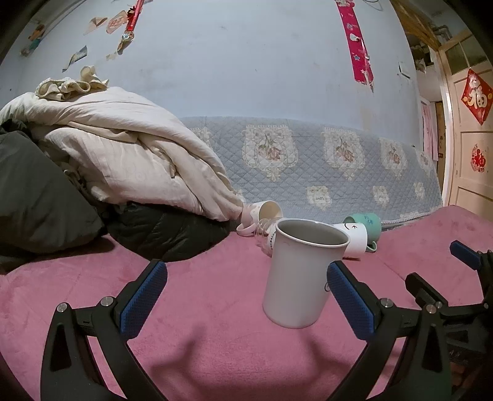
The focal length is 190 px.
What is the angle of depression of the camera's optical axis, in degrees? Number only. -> 10
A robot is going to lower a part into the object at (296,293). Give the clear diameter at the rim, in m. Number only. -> 0.067
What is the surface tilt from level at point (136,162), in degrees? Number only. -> 44
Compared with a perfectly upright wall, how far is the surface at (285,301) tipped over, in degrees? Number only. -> 1
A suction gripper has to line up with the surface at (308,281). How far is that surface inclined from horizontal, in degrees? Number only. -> 90
